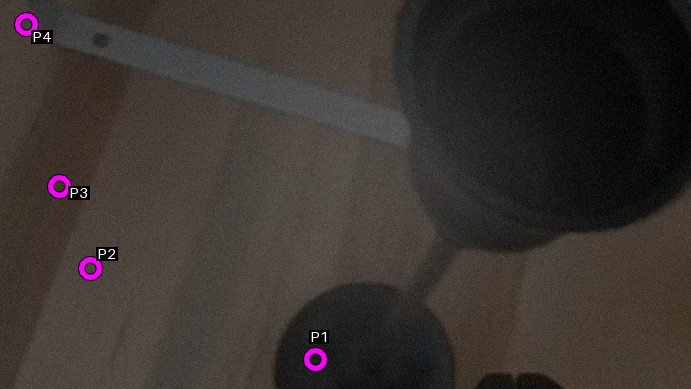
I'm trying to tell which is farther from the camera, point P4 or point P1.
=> point P4
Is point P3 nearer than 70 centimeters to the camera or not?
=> Yes
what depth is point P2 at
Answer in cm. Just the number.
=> 31.5
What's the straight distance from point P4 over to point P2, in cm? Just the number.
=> 11.4
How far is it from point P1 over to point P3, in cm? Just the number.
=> 12.7
